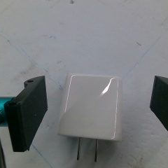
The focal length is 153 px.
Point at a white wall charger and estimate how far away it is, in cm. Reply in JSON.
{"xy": [91, 106], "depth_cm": 11.5}
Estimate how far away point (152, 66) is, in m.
0.152
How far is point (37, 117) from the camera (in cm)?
8.8
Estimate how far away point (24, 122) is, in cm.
7.2
